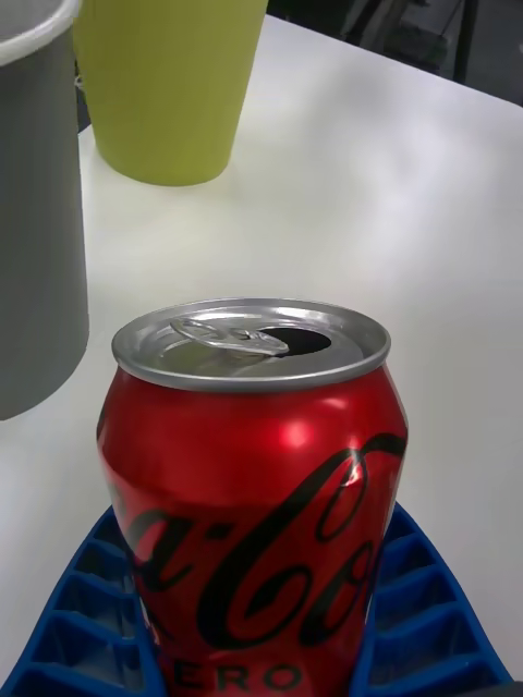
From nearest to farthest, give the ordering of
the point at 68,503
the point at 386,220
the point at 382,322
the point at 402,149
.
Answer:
the point at 68,503 → the point at 382,322 → the point at 386,220 → the point at 402,149

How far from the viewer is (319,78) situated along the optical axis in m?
0.747

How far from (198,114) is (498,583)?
0.489m

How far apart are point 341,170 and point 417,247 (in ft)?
0.529

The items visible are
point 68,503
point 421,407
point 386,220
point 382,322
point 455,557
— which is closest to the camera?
point 68,503

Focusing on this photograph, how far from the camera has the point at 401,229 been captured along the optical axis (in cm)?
53.7

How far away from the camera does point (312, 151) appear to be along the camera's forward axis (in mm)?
601

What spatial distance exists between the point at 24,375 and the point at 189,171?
1.016ft

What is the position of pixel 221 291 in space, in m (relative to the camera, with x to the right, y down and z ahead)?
(-0.037, -0.058, 0.419)

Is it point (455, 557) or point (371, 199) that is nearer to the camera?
point (455, 557)

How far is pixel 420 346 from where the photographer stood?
0.429 m

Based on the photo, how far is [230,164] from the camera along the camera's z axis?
1.789ft

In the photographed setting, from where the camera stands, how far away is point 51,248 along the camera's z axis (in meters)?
0.242

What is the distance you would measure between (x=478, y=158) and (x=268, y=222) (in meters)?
0.436

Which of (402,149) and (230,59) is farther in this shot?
(402,149)

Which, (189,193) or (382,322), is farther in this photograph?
(189,193)

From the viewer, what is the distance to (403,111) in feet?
2.429

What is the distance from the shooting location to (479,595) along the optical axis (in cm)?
30.2

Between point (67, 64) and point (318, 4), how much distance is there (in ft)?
4.987

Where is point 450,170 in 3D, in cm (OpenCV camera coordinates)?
(29.2, -27.6, 65.0)

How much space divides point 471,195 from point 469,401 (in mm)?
368

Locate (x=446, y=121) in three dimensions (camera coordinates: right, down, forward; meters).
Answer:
(0.331, -0.408, 0.753)

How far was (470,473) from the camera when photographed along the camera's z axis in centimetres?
35.8
